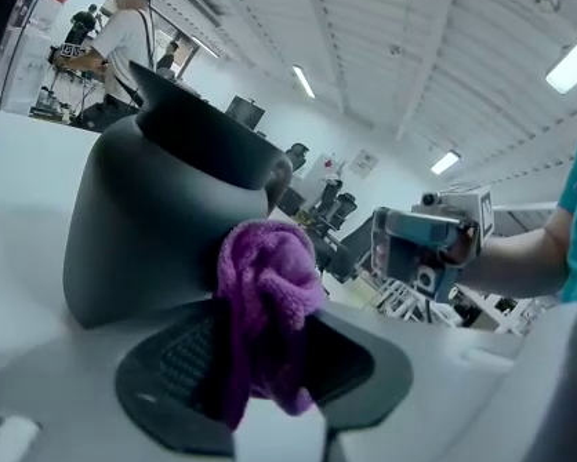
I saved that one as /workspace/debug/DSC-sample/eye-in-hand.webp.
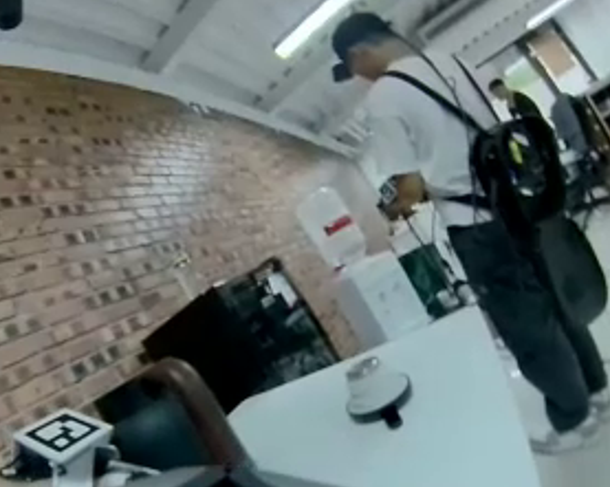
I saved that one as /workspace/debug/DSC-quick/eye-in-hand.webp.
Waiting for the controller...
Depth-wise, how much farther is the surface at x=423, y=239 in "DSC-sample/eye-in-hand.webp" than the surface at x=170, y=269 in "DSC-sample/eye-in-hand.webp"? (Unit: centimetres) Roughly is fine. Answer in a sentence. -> The gap is 13cm.
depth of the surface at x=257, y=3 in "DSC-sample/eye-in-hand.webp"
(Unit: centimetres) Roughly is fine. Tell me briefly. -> 224cm.
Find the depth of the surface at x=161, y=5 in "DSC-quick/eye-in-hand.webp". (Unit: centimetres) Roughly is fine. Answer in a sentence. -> I'd estimate 198cm.
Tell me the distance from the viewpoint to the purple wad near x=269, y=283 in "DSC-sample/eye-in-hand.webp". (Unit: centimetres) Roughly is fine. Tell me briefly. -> Approximately 10cm.
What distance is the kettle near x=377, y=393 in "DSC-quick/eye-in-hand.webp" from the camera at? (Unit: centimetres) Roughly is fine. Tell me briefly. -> Close to 39cm.
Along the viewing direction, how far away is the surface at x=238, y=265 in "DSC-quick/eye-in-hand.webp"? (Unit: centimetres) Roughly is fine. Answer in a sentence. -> I'd estimate 169cm.
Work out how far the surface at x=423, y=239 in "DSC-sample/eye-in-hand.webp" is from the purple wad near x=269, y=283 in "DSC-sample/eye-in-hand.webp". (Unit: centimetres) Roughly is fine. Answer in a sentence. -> I get 21cm.
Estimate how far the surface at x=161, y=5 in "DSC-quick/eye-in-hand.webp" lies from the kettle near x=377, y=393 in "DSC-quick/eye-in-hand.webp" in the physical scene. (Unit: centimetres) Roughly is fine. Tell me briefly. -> Approximately 263cm.
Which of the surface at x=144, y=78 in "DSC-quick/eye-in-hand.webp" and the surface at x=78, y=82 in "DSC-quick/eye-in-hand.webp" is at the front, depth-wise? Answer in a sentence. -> It's the surface at x=78, y=82 in "DSC-quick/eye-in-hand.webp".
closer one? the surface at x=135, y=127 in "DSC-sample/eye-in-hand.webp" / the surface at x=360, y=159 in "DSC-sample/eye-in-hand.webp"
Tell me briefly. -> The surface at x=135, y=127 in "DSC-sample/eye-in-hand.webp", I think.
